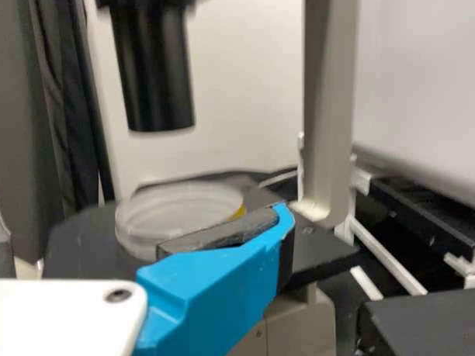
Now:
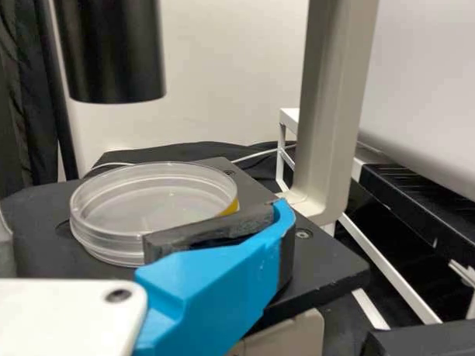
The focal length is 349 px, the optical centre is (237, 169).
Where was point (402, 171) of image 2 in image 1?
[406, 183]
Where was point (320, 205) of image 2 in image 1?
[326, 209]
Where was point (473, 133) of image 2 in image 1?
[457, 143]
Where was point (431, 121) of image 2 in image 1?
[423, 135]
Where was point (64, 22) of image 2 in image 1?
[124, 76]
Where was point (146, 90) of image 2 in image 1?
[181, 118]
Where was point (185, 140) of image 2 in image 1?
[212, 170]
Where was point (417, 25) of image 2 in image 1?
[405, 56]
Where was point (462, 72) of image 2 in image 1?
[443, 92]
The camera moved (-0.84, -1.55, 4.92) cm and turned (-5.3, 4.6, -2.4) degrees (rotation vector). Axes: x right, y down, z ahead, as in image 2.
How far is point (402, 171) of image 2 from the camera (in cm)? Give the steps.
Match in image 1: (406, 183)
Lens distortion: small
Without the rotation = (406, 183) rotated by (5.3, -4.6, 2.4) degrees = (373, 157)
Parallax in x = 373 - 402 = -29 px
Pixels from centre = 373 - 237 = 136 px
Depth = (focal length * move right - pixels from centre * move ahead) / parallax = (349 * (-0.84) - 136 * 4.92) / (-29) = (-293.16 - 669.12) / (-29) = -962.28 / (-29) = 33.2 cm
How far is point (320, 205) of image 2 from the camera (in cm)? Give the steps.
Match in image 1: (326, 209)
Lens distortion: small
Without the rotation = (326, 209) rotated by (5.3, -4.6, 2.4) degrees = (295, 179)
Parallax in y = 179 - 205 = -26 px
Pixels from centre = 179 - 169 = 10 px
Depth = (focal length * move down - pixels from centre * move ahead) / parallax = (349 * (-1.55) - 10 * 4.92) / (-26) = (-540.95 - 49.2) / (-26) = -590.15 / (-26) = 22.7 cm
